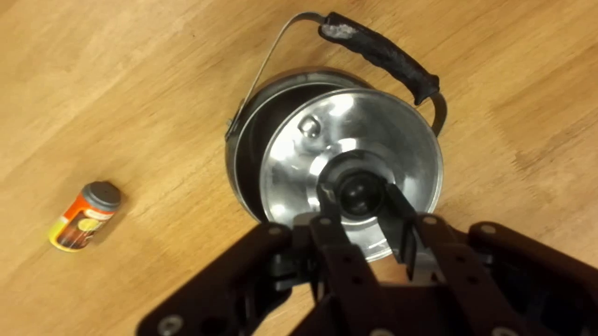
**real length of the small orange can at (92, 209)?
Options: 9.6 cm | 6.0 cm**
6.0 cm

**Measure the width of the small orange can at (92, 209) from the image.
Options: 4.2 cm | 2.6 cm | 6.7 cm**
2.6 cm

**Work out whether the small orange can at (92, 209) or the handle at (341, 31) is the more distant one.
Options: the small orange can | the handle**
the small orange can

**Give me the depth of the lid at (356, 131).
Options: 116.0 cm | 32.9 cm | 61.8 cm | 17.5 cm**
17.5 cm

